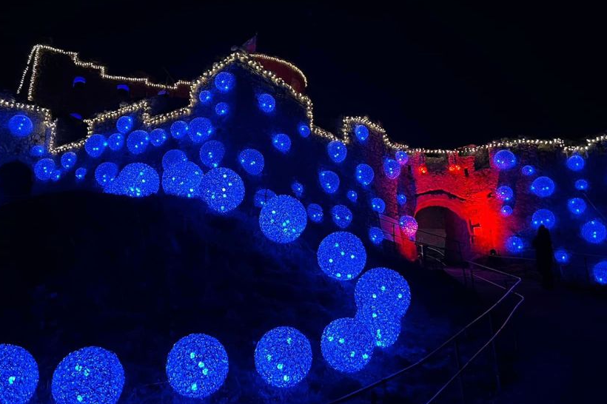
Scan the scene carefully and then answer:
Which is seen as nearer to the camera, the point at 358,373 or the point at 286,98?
the point at 358,373

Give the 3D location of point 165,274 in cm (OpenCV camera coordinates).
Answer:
(-254, 132, 768)

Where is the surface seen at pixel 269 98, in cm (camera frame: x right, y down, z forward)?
(-96, -296, 1177)

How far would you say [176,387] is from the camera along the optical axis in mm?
5340

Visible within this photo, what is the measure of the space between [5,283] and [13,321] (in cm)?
95

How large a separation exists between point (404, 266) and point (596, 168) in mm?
9776

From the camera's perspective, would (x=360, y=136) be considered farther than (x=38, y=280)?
Yes

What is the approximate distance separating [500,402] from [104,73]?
18432mm

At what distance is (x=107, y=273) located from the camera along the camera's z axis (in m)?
7.52

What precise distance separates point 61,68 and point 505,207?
1789 cm

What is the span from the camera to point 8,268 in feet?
24.7

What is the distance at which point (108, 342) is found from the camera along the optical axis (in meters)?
6.49

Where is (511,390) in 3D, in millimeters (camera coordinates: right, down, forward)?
(2385, 2162, 4888)

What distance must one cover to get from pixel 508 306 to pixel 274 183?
5.97m

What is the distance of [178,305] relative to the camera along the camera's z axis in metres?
7.21

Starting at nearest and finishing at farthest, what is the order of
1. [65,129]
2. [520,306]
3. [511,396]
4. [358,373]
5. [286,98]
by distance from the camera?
[511,396] → [358,373] → [520,306] → [286,98] → [65,129]

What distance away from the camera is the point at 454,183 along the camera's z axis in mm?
15634

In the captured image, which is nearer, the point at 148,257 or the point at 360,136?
the point at 148,257

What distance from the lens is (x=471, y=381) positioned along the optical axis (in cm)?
581

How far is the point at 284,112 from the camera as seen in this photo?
12061mm

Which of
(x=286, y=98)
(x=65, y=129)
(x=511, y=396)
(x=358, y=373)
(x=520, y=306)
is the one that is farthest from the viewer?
(x=65, y=129)

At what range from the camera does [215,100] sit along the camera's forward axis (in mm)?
11553

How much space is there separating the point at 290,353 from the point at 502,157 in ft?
40.5
